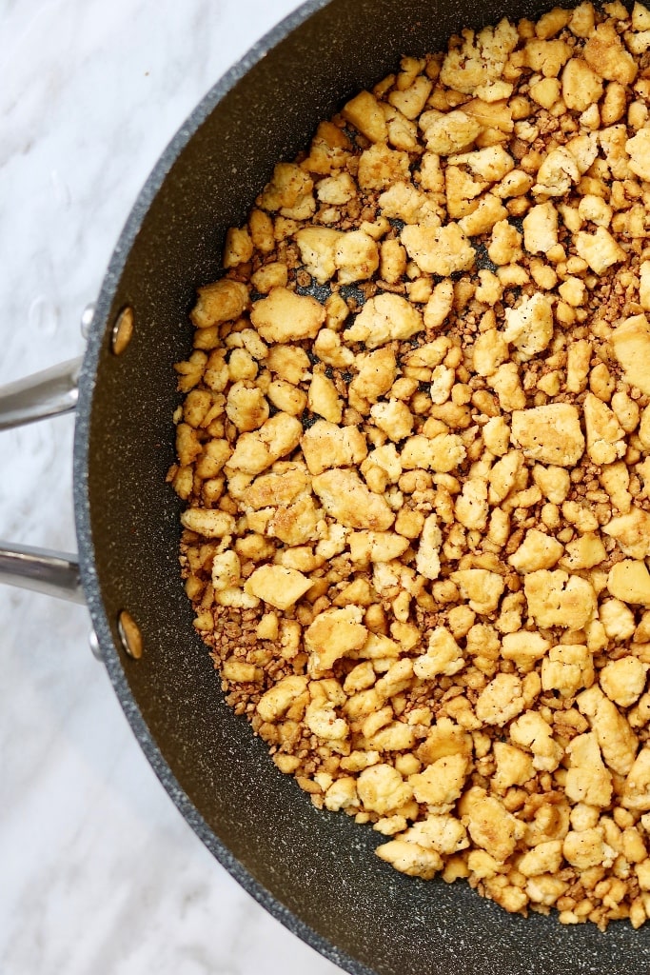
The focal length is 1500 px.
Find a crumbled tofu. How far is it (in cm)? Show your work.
Position in the image: (609, 729)
Endpoints: (589, 688), (630, 768)
Span in the image = √((630 − 589)² + (768 − 688)²) = 90 px
True span ≈ 2.5 cm
Distance = focal length × true span ÷ span in the image = 1500 × 2.5 ÷ 90 = 41.7 cm
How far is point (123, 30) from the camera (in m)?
0.453
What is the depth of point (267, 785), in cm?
43.2
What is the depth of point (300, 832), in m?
0.430
